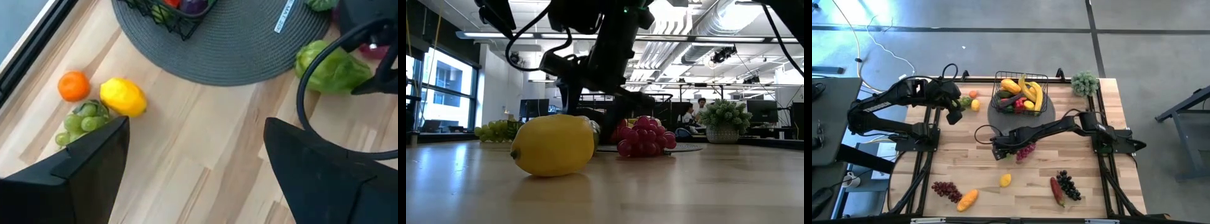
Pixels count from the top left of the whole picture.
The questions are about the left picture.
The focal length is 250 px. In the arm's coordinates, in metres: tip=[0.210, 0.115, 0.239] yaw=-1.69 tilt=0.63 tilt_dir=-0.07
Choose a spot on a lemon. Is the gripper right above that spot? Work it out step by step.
Lemon: at (122, 95)
Going straight down, the gripper lands at: (195, 149)
Gap right in the picture ≈ -0.093 m
Gap up in the picture ≈ 0.067 m
Picture right, in the arm's axes = (cos(yaw), sin(yaw)) = (cos(-1.69), sin(-1.69)) = (-0.119, -0.993)
Picture up, in the arm's axes = (-sin(yaw), cos(yaw)) = (0.993, -0.119)
Move = gap right × picture right + gap up × picture up = -0.093 × (-0.119, -0.993) + 0.067 × (0.993, -0.119) = (0.078, 0.084) m
Target = tip + move = (0.210, 0.115) + (0.078, 0.084) = (0.288, 0.199) m
Distance to move = √(0.078² + 0.084²) = 0.115 m
Lined up (within 0.02 m)? 0.115 ≥ 0.02, so no
